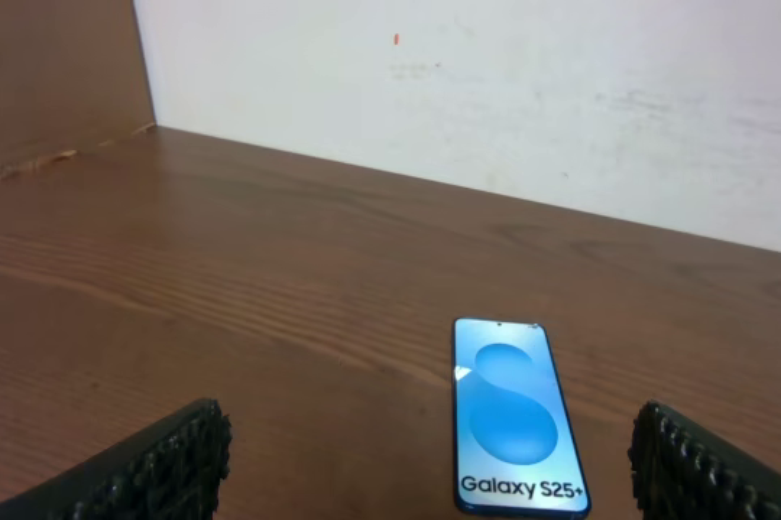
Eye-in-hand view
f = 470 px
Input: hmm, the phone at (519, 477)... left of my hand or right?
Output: Right, no doubt.
